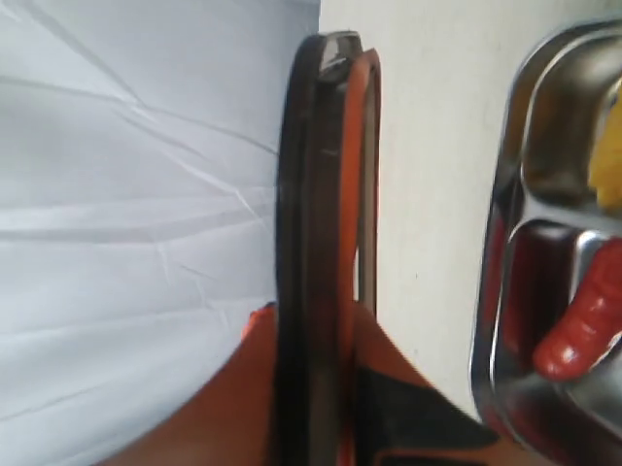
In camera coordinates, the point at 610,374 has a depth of 10 in.
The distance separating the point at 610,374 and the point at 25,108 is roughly 22 in.
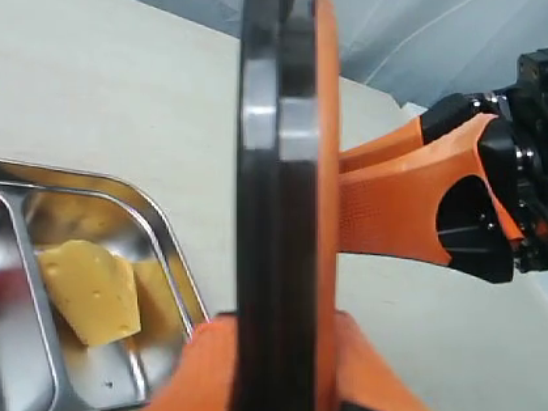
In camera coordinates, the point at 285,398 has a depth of 3 in.
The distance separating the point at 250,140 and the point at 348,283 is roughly 22 in.
